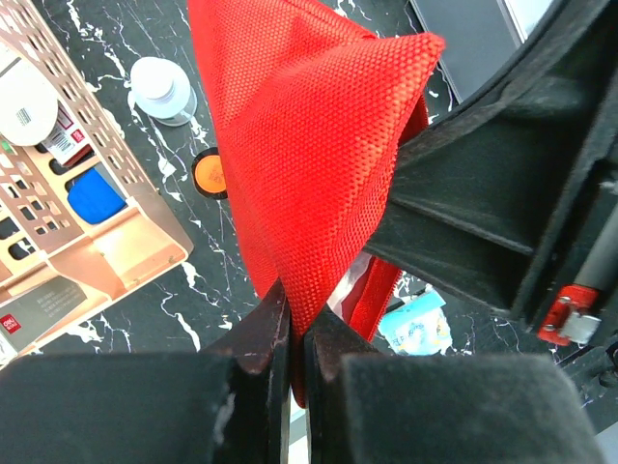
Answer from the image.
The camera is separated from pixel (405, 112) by 8.9 cm.
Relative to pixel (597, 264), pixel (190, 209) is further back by 29.2 cm.
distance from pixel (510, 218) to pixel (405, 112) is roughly 4.6 cm
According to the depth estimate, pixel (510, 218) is 10.7 cm from the camera.
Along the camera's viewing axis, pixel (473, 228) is 11.0 cm out.
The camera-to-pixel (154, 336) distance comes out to 40.2 cm.
